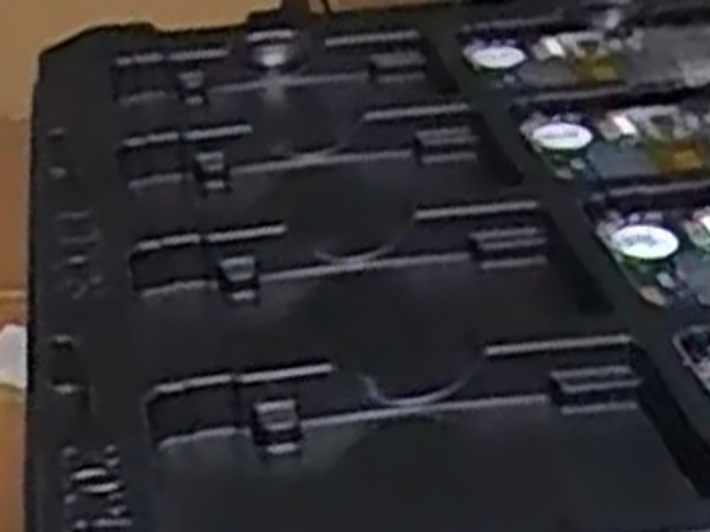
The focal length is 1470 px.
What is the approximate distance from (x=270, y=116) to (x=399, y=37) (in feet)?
0.211

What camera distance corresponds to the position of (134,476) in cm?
34.7

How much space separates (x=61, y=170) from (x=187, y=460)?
0.636 ft

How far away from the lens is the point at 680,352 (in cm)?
40.0

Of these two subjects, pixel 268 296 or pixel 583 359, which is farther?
pixel 268 296

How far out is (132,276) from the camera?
1.515ft

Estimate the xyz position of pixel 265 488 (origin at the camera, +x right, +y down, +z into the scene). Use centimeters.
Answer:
(-2.4, 5.9, 38.6)

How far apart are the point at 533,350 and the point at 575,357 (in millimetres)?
12

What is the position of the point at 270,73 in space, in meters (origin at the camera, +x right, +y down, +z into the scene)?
(-0.036, -0.082, 0.631)

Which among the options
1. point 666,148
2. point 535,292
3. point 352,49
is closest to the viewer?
point 535,292

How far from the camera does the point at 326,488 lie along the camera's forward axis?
1.278 feet

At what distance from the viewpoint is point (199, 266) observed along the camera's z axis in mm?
465

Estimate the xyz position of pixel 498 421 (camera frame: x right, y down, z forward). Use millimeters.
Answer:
(39, 42, 397)

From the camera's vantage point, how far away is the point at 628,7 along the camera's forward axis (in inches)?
25.75

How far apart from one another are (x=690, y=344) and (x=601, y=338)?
2.5cm

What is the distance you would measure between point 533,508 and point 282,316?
117mm

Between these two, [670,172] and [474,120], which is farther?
[474,120]

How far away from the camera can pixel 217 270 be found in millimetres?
466

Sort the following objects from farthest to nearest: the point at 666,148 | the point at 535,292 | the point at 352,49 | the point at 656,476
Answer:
the point at 352,49 → the point at 666,148 → the point at 535,292 → the point at 656,476

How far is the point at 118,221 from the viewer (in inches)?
21.23

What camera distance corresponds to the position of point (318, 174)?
1.796 ft

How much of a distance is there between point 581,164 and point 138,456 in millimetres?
221

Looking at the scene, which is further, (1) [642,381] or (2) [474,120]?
(2) [474,120]
